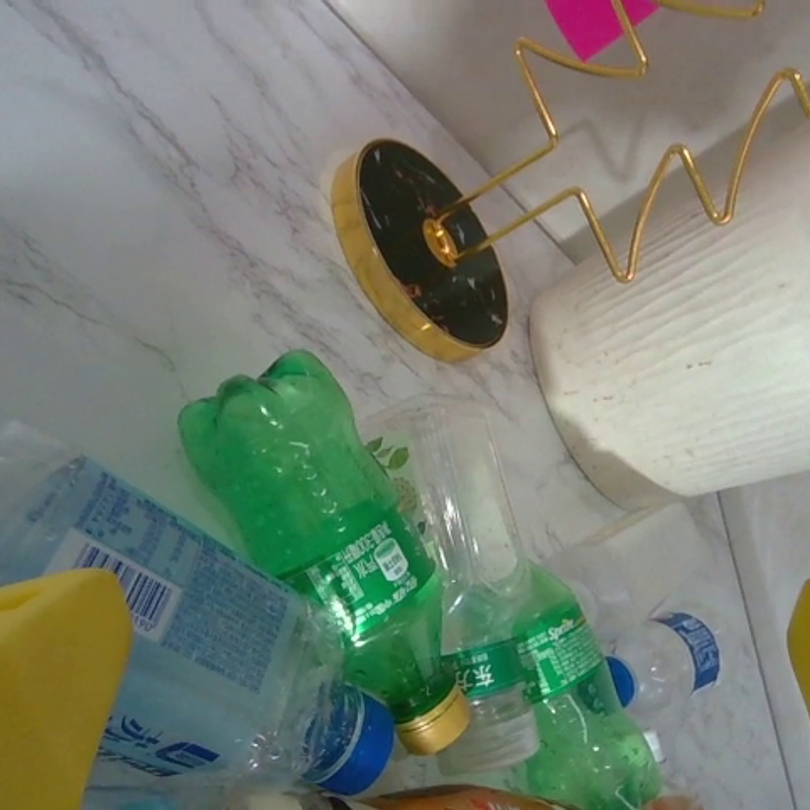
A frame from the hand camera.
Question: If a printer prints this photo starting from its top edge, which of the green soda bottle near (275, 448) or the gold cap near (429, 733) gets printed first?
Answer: The green soda bottle.

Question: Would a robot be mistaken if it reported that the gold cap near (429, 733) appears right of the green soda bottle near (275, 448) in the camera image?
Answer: No.

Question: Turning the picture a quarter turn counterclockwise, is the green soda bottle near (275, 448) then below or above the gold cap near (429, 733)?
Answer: Below.

